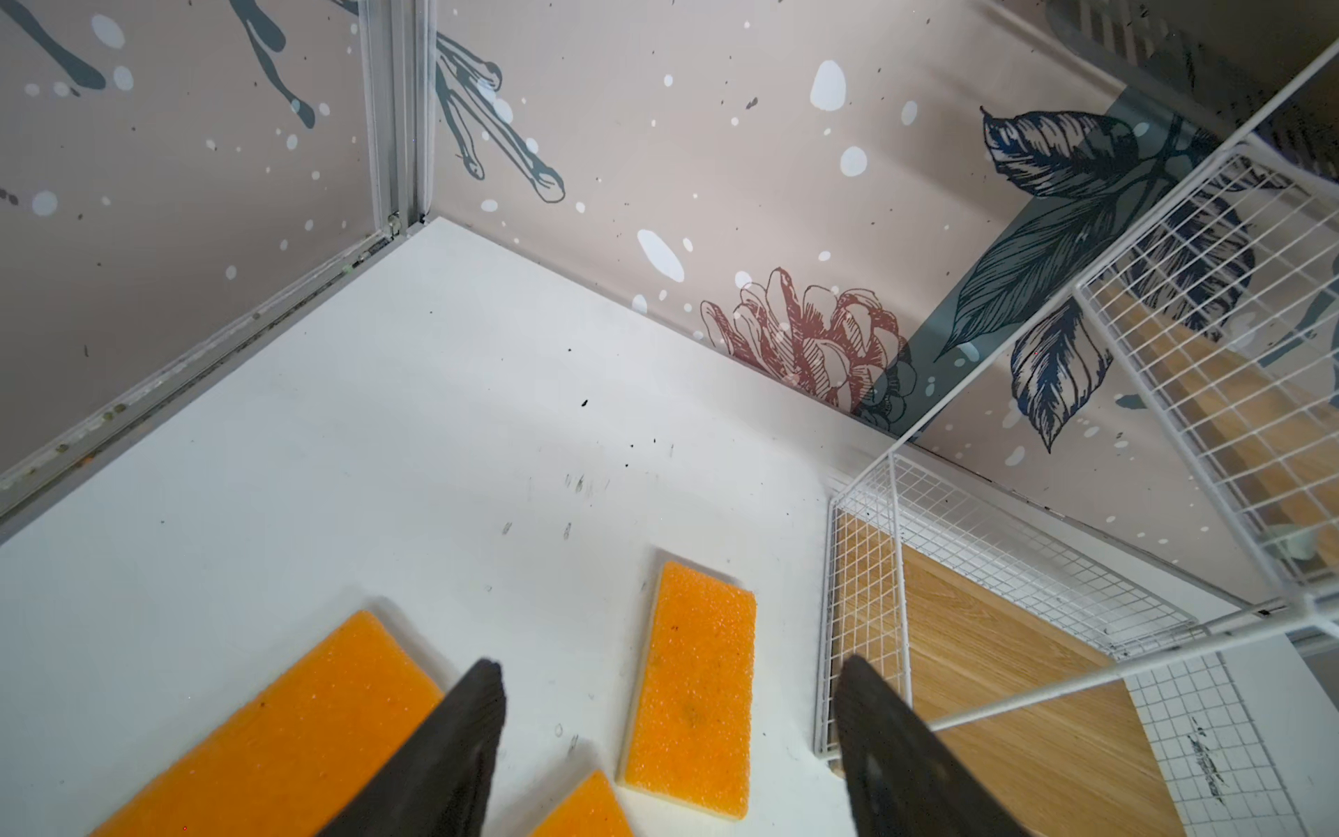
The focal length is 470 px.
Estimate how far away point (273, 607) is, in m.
0.241
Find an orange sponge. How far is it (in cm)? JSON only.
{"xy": [696, 681], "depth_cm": 27.5}
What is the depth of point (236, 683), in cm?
21.9
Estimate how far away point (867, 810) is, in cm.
8.1
